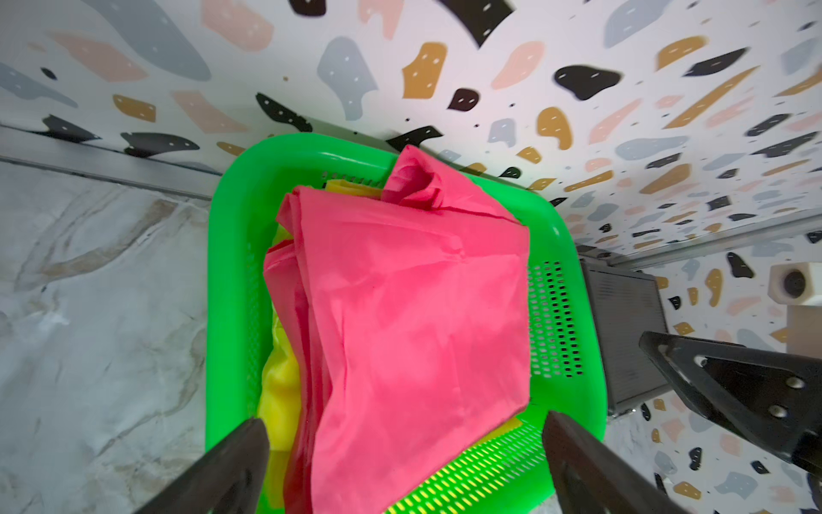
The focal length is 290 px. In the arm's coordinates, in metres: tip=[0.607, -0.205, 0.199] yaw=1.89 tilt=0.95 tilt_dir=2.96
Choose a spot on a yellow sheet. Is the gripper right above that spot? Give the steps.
Yellow sheet: pixel (278, 382)
Going straight down, the gripper lands at: (328, 405)
Offset right in the image ≈ -0.017 m
Offset up in the image ≈ 0.010 m
Image right, in the arm's axes = (cos(yaw), sin(yaw)) = (cos(1.89), sin(1.89)) = (-0.314, 0.949)
Image up, in the arm's axes = (-sin(yaw), cos(yaw)) = (-0.949, -0.314)
Move = offset right · image right + offset up · image up = -0.017 · (-0.314, 0.949) + 0.010 · (-0.949, -0.314) = (-0.004, -0.019) m
Goal = tip + move = (0.607, -0.205) + (-0.004, -0.019) = (0.603, -0.224) m
Length of the move = √((-0.004)² + (-0.019)²) = 0.019 m
Lined up (within 0.02 m)? 0.019 < 0.02, so yes
